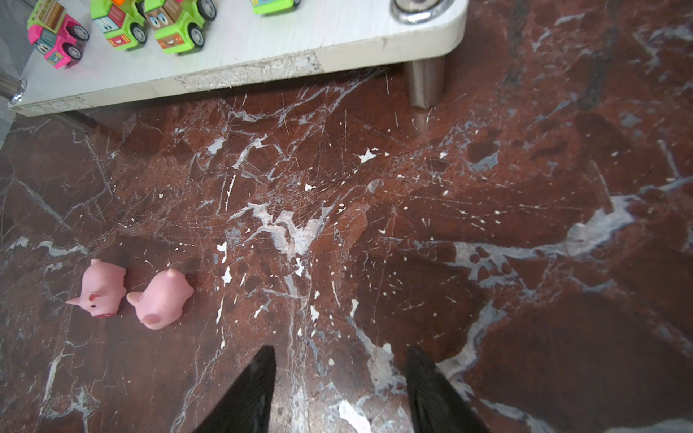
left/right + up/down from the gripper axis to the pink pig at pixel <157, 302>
In the tool frame, pointing the fingers straight at the pink pig at pixel <157, 302> calls for a shift of 135 mm left and 50 mm down.
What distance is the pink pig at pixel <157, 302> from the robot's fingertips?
The pink pig at pixel <157, 302> sits 164 mm from the gripper's fingertips.
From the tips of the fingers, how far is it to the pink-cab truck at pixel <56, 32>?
The pink-cab truck at pixel <56, 32> is located 377 mm from the end effector's fingertips.
